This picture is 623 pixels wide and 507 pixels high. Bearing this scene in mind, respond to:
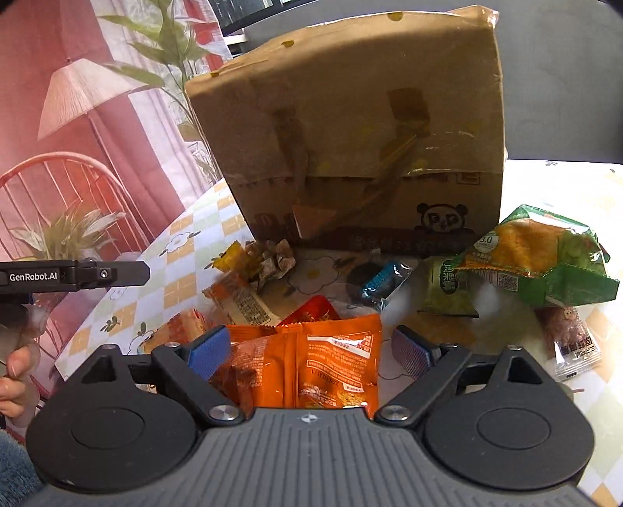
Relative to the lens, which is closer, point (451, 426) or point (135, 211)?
point (451, 426)

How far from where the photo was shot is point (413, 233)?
10.34 inches

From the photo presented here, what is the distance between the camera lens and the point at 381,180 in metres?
0.235

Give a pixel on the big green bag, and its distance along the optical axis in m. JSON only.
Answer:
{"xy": [537, 261], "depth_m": 0.151}

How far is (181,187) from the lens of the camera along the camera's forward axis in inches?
24.75

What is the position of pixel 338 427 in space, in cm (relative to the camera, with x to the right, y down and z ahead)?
(0.6, 3.4, 5.2)

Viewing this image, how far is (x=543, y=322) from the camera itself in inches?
6.92

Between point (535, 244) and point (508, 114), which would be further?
point (508, 114)

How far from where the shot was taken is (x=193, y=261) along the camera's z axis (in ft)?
1.362

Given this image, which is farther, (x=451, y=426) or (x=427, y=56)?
(x=427, y=56)

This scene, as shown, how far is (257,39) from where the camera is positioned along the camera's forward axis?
1165mm

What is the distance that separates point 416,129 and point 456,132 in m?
0.031

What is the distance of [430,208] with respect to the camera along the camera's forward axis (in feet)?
0.775

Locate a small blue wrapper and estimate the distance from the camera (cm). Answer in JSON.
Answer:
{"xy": [384, 283], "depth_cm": 23.6}

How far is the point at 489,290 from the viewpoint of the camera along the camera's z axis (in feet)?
0.724

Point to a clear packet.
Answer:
(571, 339)

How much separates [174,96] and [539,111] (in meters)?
1.579

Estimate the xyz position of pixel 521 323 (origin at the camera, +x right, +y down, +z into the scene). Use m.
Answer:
(0.172, 0.053, 0.186)

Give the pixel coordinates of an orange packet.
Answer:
(312, 363)

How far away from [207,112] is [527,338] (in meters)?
0.362
